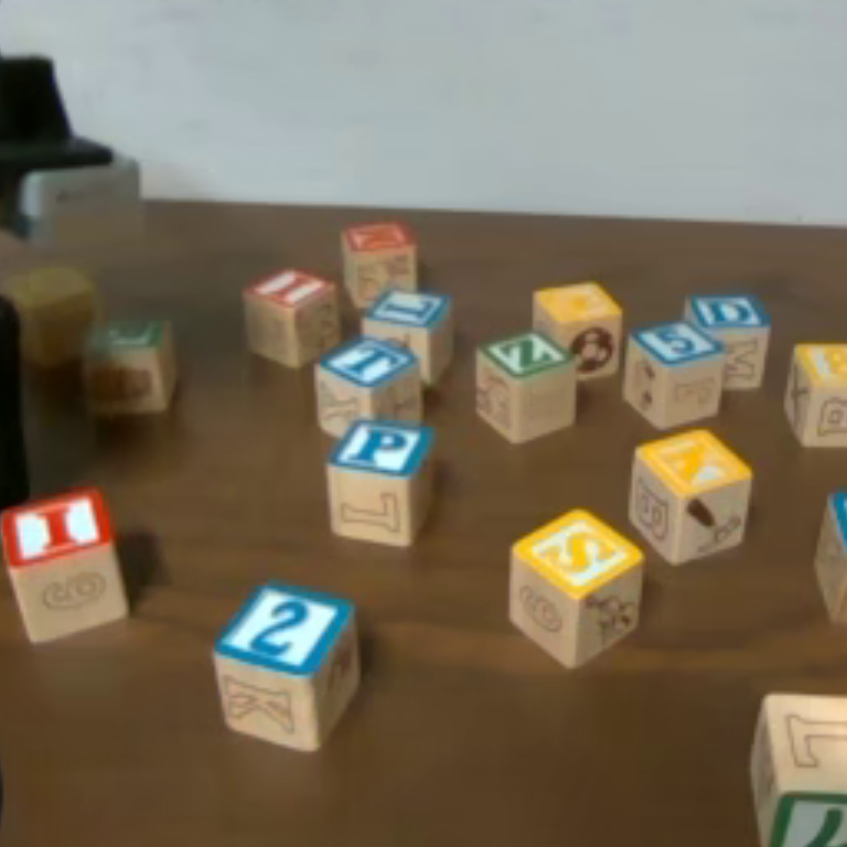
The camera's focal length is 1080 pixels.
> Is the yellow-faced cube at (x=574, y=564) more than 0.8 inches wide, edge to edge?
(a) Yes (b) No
(a) Yes
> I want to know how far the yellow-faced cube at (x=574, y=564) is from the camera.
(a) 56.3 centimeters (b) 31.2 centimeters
(b) 31.2 centimeters
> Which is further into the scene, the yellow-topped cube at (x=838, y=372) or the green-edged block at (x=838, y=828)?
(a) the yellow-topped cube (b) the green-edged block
(a) the yellow-topped cube
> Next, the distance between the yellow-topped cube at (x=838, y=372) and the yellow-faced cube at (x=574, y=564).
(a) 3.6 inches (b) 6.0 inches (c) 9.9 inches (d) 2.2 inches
(b) 6.0 inches
